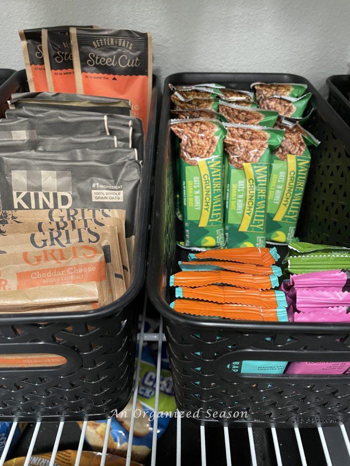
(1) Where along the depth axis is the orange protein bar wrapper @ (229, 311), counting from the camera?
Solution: Roughly 0.457 meters.
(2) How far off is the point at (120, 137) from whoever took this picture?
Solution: It's 0.590 meters away.
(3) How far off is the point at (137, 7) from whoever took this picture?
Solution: The point at (137, 7) sits about 0.675 meters away.
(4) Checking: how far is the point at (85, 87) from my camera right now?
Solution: Somewhere near 0.677 meters.
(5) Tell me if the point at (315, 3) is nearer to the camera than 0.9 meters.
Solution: Yes
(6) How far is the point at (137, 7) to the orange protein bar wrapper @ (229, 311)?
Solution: ~0.472 meters
